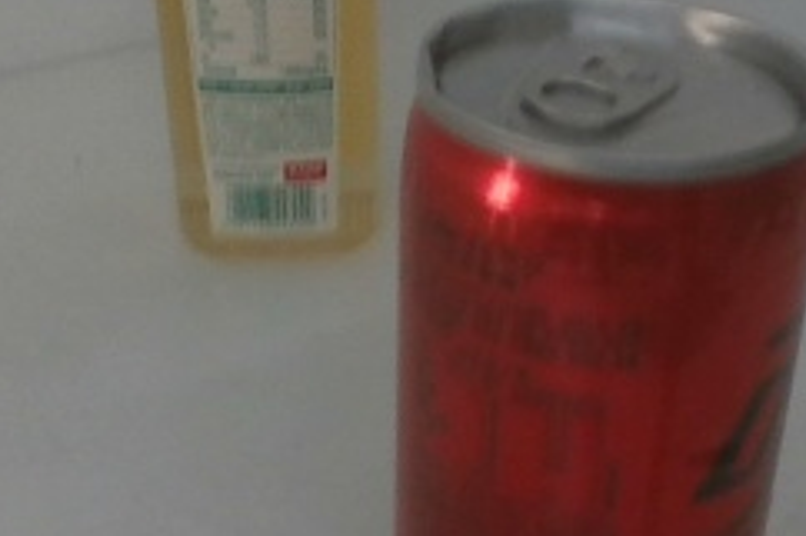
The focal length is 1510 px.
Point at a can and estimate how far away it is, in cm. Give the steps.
Position in the image: (601, 487)
Edges: (398, 461), (770, 492)
Apparent size = sqrt((770 - 398)^2 + (492 - 461)^2) = 373 px
Physical size ≈ 5.2 cm
Distance = focal length * physical size / apparent size = 1510 * 5.2 / 373 = 21.1 cm
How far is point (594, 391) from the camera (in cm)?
18.9
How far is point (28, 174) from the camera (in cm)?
51.1
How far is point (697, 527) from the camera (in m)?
0.204
